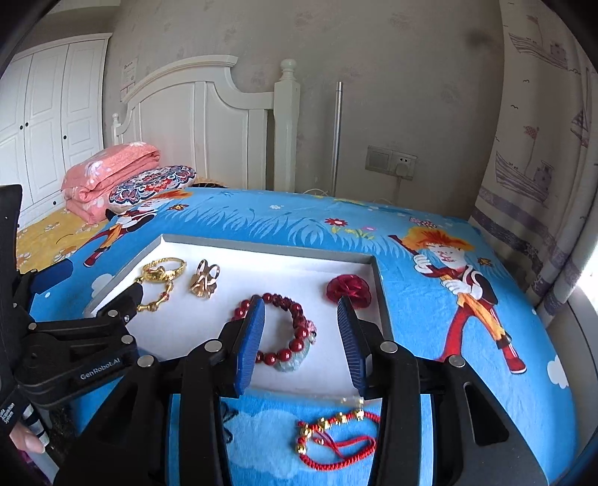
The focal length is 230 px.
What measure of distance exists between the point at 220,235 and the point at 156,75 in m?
1.19

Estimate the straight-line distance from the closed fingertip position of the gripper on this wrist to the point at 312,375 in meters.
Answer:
0.08

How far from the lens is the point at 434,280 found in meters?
0.28

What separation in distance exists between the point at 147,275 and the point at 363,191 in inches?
29.45

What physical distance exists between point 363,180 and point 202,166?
0.74 metres

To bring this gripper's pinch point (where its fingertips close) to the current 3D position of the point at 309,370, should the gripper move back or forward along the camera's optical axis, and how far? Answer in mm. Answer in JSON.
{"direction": "forward", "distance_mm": 42}

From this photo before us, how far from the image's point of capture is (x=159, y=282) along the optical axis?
0.798ft

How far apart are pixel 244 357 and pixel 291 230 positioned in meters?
0.31

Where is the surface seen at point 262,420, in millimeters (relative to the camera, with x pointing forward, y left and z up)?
(133, 28, -127)

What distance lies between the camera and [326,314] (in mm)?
225

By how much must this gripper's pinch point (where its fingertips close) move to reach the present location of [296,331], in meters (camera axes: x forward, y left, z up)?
(0.047, 0.004, -0.031)

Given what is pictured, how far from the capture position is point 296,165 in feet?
2.83

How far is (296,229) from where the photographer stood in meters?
0.38

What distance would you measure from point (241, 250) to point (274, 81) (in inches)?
30.81

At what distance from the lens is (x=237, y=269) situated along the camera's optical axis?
0.28 metres

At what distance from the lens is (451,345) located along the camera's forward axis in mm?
187

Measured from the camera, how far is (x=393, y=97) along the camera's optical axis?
60.7 cm

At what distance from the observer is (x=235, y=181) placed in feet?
3.13

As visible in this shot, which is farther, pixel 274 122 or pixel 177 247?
pixel 274 122

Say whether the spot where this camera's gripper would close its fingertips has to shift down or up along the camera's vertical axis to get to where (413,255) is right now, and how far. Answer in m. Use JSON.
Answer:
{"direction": "up", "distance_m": 0.024}

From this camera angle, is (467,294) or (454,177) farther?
(454,177)

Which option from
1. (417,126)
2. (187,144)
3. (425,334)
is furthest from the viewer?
(187,144)

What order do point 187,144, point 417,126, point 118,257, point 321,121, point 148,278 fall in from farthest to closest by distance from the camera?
point 187,144 > point 321,121 > point 417,126 > point 118,257 > point 148,278

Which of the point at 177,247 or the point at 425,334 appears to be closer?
the point at 425,334

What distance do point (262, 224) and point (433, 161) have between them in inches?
25.04

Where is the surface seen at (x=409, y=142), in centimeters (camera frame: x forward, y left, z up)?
(66.5, -36.7, 35.3)

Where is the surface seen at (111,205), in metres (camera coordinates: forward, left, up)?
(0.619, 0.687, 0.152)
